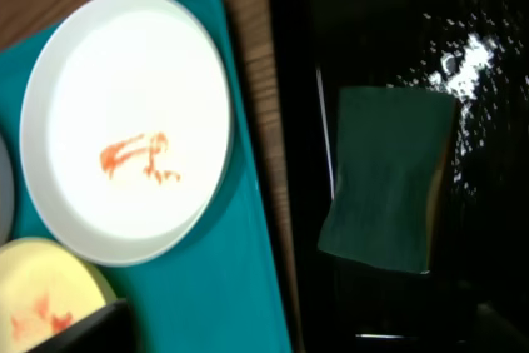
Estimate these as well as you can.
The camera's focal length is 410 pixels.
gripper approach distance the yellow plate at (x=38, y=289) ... 182 mm
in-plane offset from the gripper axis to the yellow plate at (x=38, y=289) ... 214 mm left / 148 mm down
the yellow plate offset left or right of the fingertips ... 214 mm left
